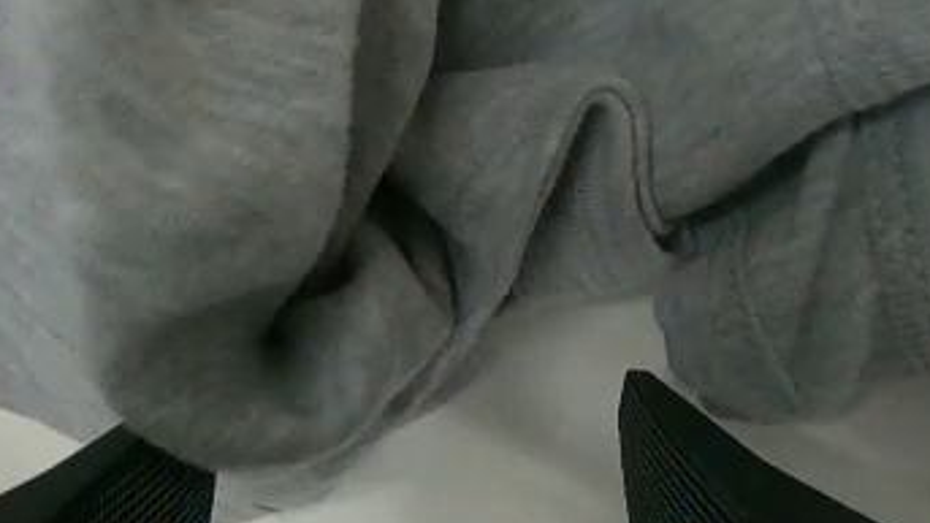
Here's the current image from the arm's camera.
- What distance along the pointing axis separates the jaws from the grey cloth @ <142, 14>? Use a full sentence.
- The remaining forward travel before the fingers are even with the grey cloth @ <142, 14> is 0.4 in.
- how far left or right do the fingers have to go to be in line with the grey cloth @ <142, 14>
Use a full sentence.
- For the fingers to line up with the grey cloth @ <142, 14>, the hand should shift 1.1 in to the left.
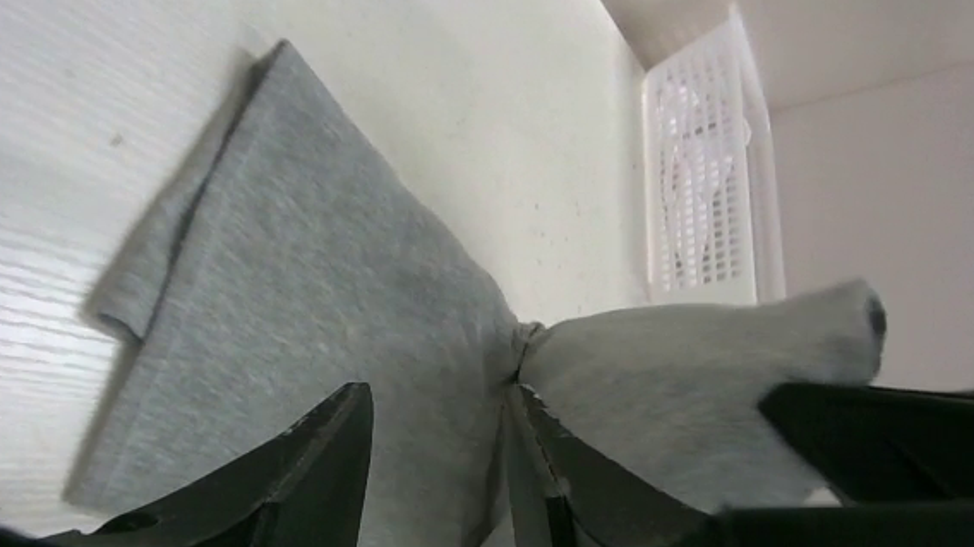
- What distance along the pointing axis separates the jaws from the grey cloth @ <287, 273>? Use a full sentence.
- The remaining forward travel before the fingers are even with the grey cloth @ <287, 273> is 3.8 in.
- how far left or right do the fingers have to go to be in line with the grey cloth @ <287, 273>
Use a full sentence.
- For the fingers to line up with the grey cloth @ <287, 273>, the hand should shift 2.4 in to the left.
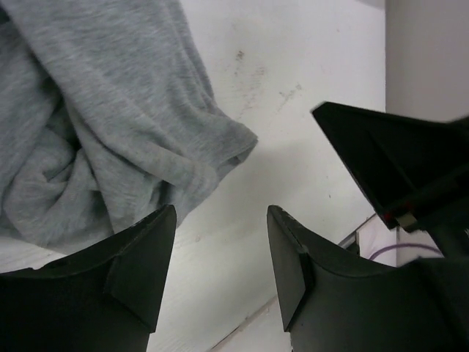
- What distance along the pointing axis separates the jaws from the grey cloth @ <116, 132>? Use a full sentence.
- The remaining forward travel before the fingers are even with the grey cloth @ <116, 132> is 1.5 in.
- how far left or right do the fingers have to go to be in line with the grey cloth @ <116, 132>
Use a full sentence.
- For the fingers to line up with the grey cloth @ <116, 132>, the hand should shift 2.3 in to the left.
